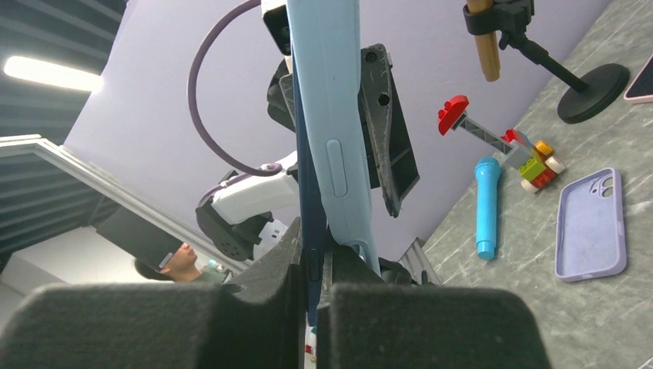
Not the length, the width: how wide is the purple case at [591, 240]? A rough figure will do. approx. 3 in
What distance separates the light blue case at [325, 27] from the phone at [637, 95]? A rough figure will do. approx. 22 in
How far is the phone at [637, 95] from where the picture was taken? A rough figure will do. approx. 18 in
